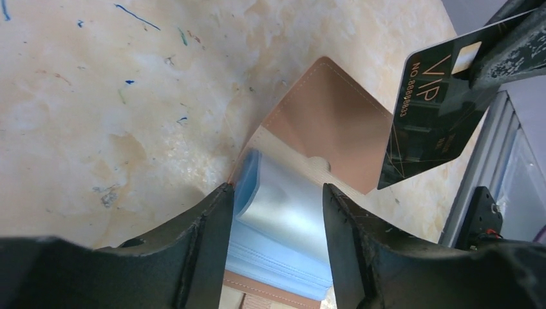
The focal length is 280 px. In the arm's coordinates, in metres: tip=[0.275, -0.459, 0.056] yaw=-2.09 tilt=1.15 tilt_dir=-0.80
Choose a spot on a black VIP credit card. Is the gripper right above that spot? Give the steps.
Black VIP credit card: pixel (440, 109)
Going straight down, the gripper lands at: (265, 192)
Offset right in the picture ≈ 0.039 m
Offset up in the picture ≈ 0.031 m
Picture right, in the arm's axes = (cos(yaw), sin(yaw)) = (cos(-2.09), sin(-2.09)) = (-0.496, -0.868)
Picture up, in the arm's axes = (-sin(yaw), cos(yaw)) = (0.868, -0.496)
Move = offset right × picture right + offset up × picture up = 0.039 × (-0.496, -0.868) + 0.031 × (0.868, -0.496) = (0.008, -0.049) m
Goal = tip + move = (0.275, -0.459) + (0.008, -0.049) = (0.283, -0.508) m
Length of the move = √(0.008² + (-0.049)²) = 0.050 m
Lined up (within 0.02 m)? 0.050 ≥ 0.02, so no
